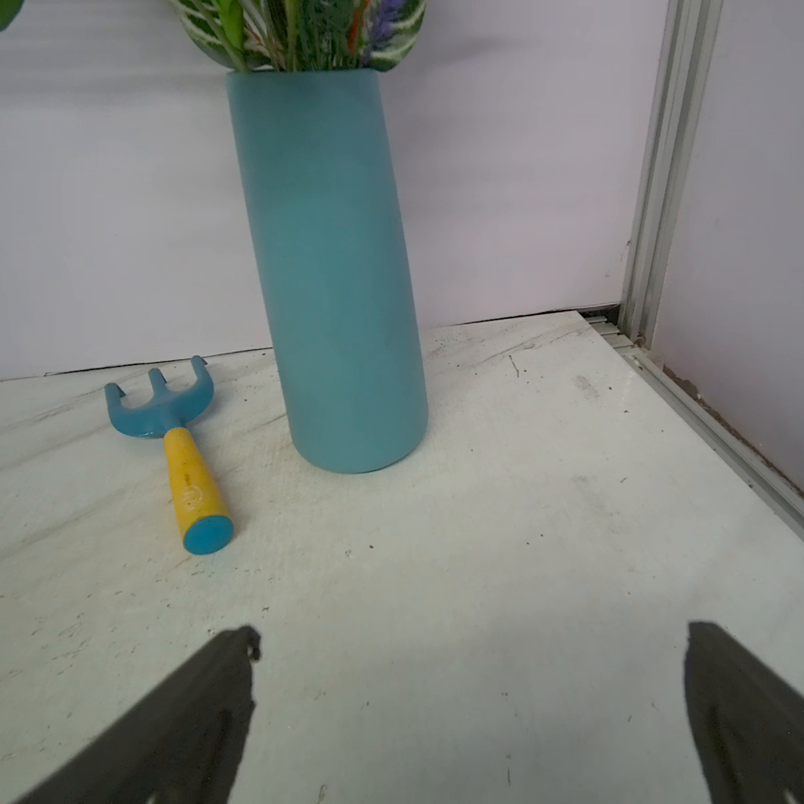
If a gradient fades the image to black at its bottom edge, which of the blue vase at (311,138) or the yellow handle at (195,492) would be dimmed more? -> The yellow handle.
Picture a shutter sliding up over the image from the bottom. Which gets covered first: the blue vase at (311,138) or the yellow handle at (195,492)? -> The yellow handle.
